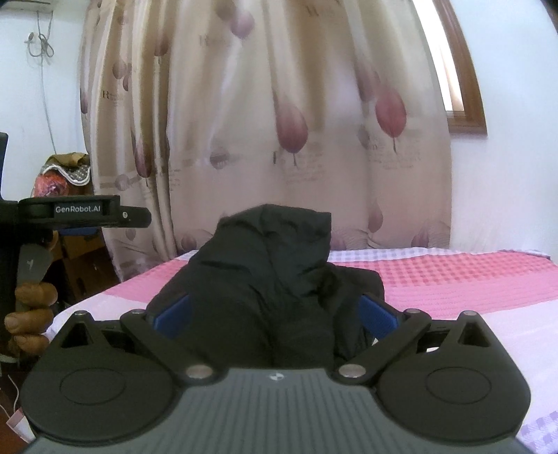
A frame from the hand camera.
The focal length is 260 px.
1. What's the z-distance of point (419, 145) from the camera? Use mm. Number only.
585
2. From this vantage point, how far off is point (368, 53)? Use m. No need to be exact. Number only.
0.54
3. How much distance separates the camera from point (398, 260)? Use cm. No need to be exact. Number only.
61
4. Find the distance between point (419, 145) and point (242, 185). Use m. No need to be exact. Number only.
0.55
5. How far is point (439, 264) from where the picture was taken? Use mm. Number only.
532
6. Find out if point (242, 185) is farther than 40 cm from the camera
yep
